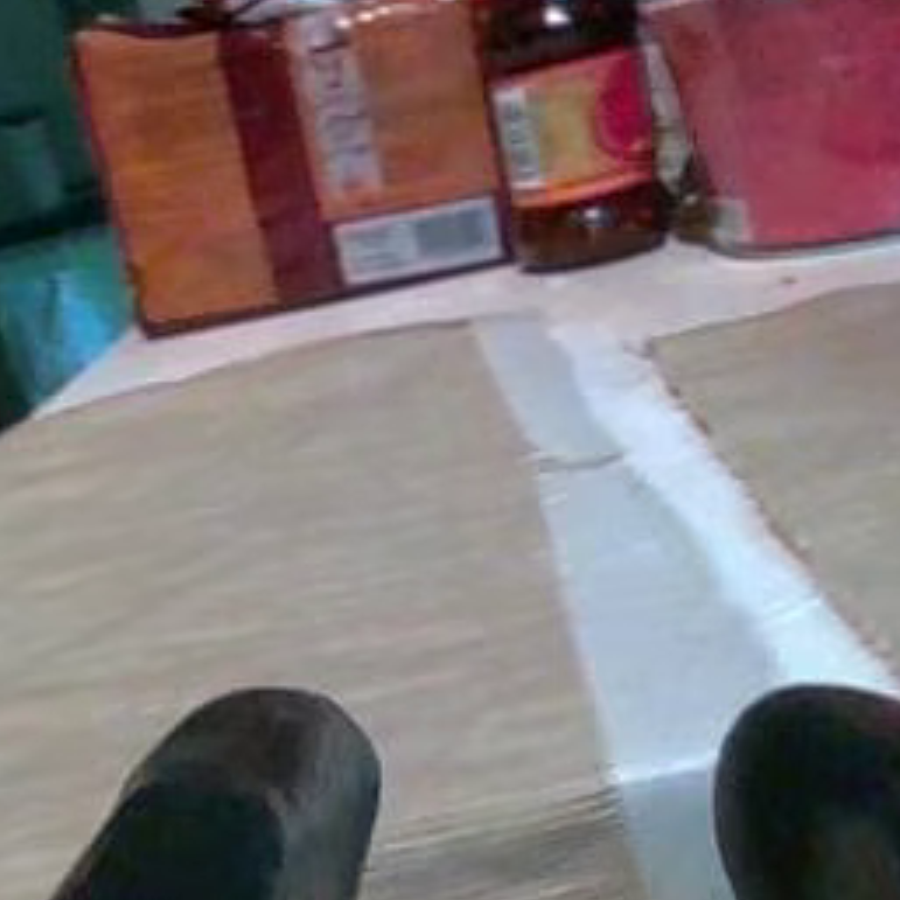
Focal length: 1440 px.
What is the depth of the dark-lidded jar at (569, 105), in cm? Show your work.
Real size ≈ 5.5 cm
Edge pixels: (495, 118), (650, 92)
Size in pixels = √((650 − 495)² + (118 − 92)²) = 157 px
Depth = focal length × real size ÷ size in pixels = 1440 × 5.5 ÷ 157 = 50.4 cm
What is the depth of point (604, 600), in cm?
22.1
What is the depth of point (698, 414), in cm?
30.1
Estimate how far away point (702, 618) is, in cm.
20.5
